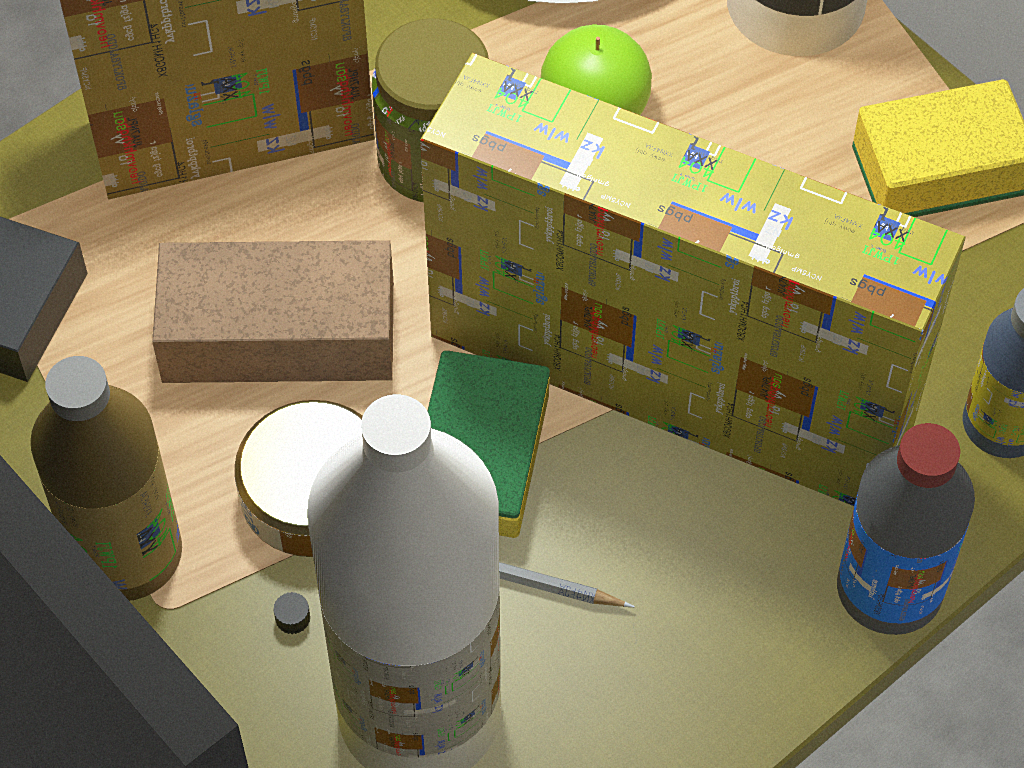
<question>Could you estimate how far the box located at (x=679, y=277) is from the camera?
[A] 1.7 ft
[B] 4.3 ft
[C] 1.0 ft
[D] 2.7 ft</question>
<answer>B</answer>
<question>Can you tell how far the sponge located at (x=942, y=149) is from the camera?
[A] 3.3 ft
[B] 2.2 ft
[C] 4.9 ft
[D] 7.3 ft</question>
<answer>C</answer>
<question>Where along the depth axis is the bottle located at (x=106, y=477), counting from the camera?
[A] 4.2 ft
[B] 2.2 ft
[C] 1.2 ft</question>
<answer>A</answer>
<question>Could you estimate how far the surface at (x=890, y=661) is from the camera?
[A] 1.4 ft
[B] 0.7 ft
[C] 2.5 ft
[D] 4.5 ft</question>
<answer>D</answer>
<question>Range to the surface at (x=198, y=285)?
[A] 2.9 ft
[B] 4.7 ft</question>
<answer>B</answer>
<question>Tell me how far into the scene the surface at (x=210, y=75) sits, measured from the camera.
[A] 14.2 ft
[B] 4.8 ft
[C] 24.4 ft
[D] 8.2 ft</question>
<answer>B</answer>
<question>Estimate how far from the lens the surface at (x=69, y=416) is.
[A] 2.2 ft
[B] 4.1 ft</question>
<answer>B</answer>
